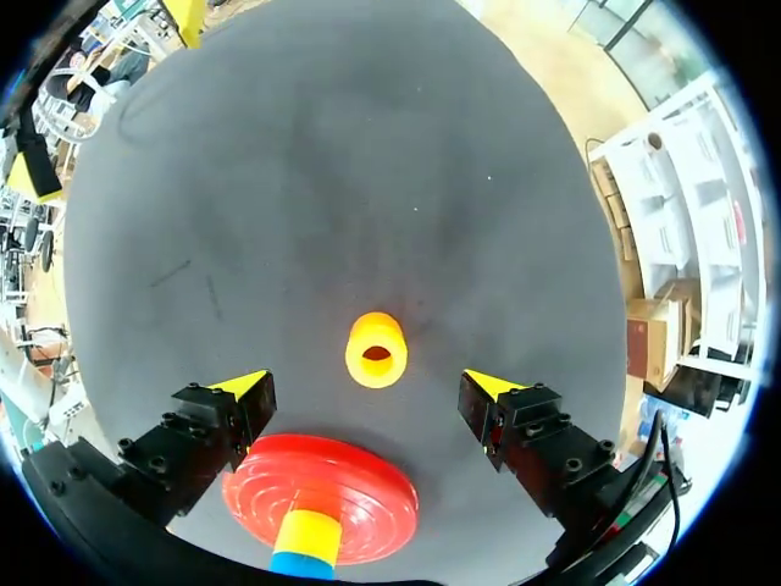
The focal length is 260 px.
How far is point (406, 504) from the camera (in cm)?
14.3
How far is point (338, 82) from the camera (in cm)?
15.7
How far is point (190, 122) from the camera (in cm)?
16.0
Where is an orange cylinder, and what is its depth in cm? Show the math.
Location: (375, 354)
Opposite edges: (345, 350), (406, 350)
Apparent span = 406 - 345 = 61 px
Physical span ≈ 2.7 cm
Depth = focal length * physical span / apparent span = 260 * 2.7 / 61 = 11.5 cm
